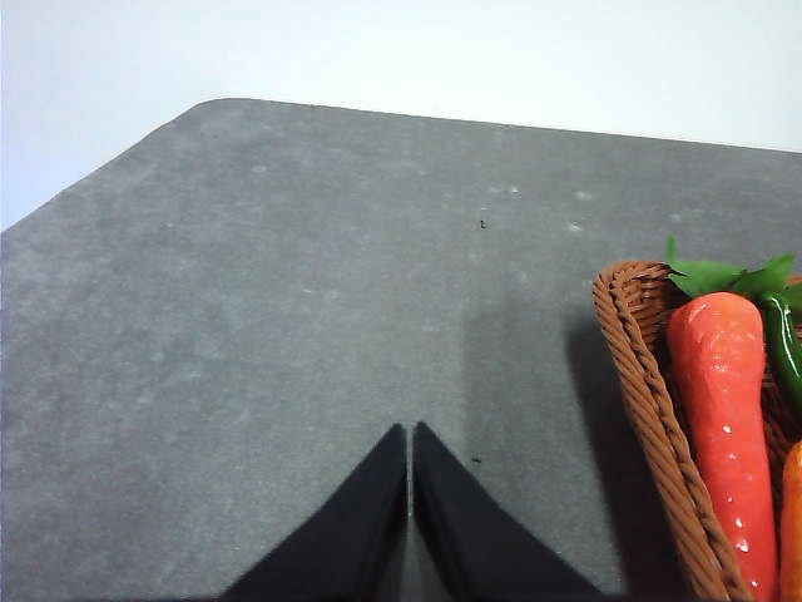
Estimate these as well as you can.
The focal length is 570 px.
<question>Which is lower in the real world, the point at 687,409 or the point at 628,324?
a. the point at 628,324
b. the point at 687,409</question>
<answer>b.</answer>
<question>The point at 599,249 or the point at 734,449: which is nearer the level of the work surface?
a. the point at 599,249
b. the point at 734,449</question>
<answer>a.</answer>
